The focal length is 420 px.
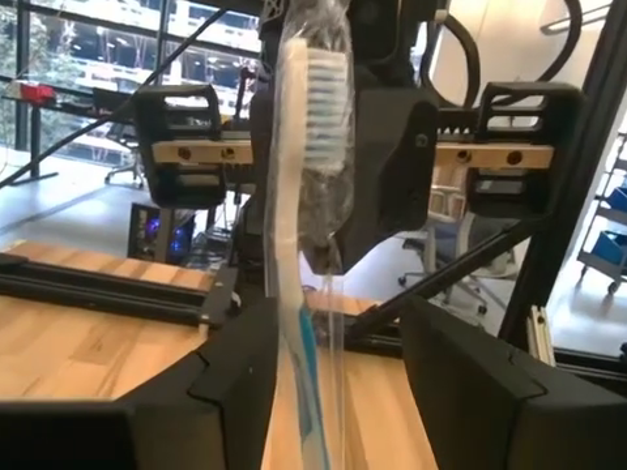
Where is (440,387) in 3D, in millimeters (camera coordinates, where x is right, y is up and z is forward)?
(25, -30, 83)

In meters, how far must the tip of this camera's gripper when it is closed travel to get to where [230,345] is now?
0.042

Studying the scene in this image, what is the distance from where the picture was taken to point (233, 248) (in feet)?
1.741

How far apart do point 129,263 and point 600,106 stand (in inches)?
26.82

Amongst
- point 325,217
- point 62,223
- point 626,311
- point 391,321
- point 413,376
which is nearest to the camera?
point 413,376

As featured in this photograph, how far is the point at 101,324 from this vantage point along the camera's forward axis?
50.4cm

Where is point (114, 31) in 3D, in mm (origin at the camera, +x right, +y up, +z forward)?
(-1842, 1876, 3855)

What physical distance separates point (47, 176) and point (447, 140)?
497.6cm

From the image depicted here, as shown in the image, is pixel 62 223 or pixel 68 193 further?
pixel 68 193

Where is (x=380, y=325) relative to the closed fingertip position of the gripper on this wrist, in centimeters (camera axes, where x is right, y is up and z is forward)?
(8.1, -10.1, 45.3)

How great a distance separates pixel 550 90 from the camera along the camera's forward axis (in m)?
0.164

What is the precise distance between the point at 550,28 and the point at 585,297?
7.429ft

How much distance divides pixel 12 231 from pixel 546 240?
129.93 inches

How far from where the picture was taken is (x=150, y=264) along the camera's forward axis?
27.11 inches

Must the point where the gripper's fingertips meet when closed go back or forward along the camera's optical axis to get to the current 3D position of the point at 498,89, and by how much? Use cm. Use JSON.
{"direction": "forward", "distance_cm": 5.7}

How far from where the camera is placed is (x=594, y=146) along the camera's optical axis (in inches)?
19.66

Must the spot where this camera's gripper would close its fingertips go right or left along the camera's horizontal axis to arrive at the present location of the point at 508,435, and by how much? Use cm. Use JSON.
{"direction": "right", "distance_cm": 2.0}

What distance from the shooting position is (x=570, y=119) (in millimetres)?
167

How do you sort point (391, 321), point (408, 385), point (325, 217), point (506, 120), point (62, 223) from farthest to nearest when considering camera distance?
point (62, 223), point (391, 321), point (408, 385), point (506, 120), point (325, 217)

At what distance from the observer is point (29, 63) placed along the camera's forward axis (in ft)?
12.985

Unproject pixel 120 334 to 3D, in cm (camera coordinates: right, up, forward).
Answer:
(-22.7, -11.8, 49.1)

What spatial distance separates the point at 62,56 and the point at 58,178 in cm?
118.7

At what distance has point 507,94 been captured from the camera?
6.62 inches

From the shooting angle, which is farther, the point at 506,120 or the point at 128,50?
the point at 128,50

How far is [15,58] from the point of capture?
3.954 meters

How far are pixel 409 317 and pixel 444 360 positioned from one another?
0.72 inches

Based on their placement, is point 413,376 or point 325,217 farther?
point 325,217
